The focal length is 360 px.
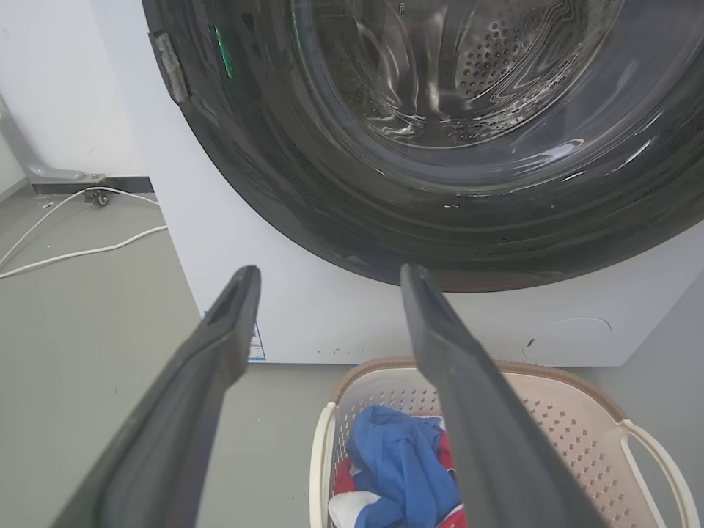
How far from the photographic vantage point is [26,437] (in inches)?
19.20

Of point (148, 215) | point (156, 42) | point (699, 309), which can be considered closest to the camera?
point (156, 42)

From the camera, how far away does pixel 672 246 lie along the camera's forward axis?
15.44 inches

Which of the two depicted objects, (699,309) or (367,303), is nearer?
(367,303)

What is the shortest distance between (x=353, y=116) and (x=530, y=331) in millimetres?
365

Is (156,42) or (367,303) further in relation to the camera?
(367,303)

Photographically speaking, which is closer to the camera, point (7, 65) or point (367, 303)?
point (367, 303)

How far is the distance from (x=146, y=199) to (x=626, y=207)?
1.061 metres

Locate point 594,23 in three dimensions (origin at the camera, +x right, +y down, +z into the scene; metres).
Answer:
(0.215, -0.213, 0.310)

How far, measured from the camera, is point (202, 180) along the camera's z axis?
343 millimetres

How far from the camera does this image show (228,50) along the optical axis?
0.247m

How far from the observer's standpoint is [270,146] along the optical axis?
11.45 inches

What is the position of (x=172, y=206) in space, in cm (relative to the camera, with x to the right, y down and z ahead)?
(-18.7, -6.0, 36.3)

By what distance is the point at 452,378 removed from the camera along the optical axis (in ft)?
0.225

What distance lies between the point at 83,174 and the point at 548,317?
45.85 inches

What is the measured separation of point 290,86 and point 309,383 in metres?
0.423

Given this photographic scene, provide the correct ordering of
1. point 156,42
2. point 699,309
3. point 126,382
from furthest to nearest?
point 699,309, point 126,382, point 156,42

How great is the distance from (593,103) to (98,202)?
3.684ft

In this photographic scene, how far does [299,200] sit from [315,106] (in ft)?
0.267

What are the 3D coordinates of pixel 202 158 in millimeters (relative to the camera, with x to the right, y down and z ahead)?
(-141, -98, 327)

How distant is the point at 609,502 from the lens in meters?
0.360

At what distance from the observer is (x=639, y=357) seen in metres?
0.598

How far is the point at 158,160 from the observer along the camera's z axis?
1.075ft
